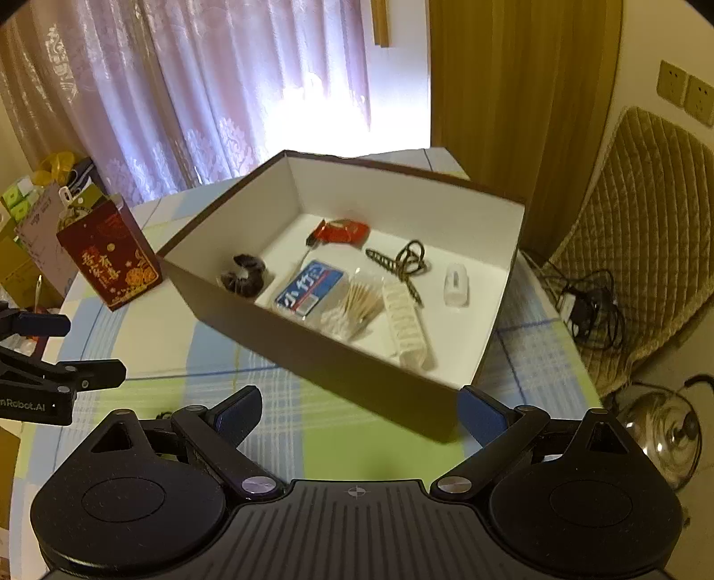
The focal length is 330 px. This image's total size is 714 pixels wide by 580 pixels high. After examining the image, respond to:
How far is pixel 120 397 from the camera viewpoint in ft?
1.12

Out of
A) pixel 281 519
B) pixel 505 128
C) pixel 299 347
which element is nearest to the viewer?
pixel 281 519

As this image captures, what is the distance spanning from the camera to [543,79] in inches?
20.11

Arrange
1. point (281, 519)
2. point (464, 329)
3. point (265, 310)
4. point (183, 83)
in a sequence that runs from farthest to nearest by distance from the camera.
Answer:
point (183, 83), point (464, 329), point (265, 310), point (281, 519)

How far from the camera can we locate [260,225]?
1.498 feet

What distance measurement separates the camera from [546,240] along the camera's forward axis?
88.6cm

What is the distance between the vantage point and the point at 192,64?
98.2cm

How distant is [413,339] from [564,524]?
0.27 m

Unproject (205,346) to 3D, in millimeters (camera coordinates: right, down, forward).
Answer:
(-185, 45, 382)

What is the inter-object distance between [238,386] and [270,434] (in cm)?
6.8

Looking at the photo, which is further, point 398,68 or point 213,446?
point 398,68

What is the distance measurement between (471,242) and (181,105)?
4.585 feet

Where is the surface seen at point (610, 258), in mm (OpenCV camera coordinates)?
(615, -126, 632)

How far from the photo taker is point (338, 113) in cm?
129.8

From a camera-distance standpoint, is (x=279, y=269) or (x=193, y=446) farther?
(x=279, y=269)

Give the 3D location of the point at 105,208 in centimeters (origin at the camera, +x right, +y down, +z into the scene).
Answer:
(-32.4, -13.1, 32.8)

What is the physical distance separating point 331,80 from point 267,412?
4.488ft

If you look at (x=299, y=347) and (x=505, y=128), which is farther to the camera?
(x=505, y=128)

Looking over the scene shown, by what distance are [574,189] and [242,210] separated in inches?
33.73

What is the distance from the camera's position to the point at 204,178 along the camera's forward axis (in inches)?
55.53

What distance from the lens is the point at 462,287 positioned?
369mm

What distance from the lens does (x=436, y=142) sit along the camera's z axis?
0.64 meters

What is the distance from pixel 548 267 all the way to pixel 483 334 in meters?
0.65
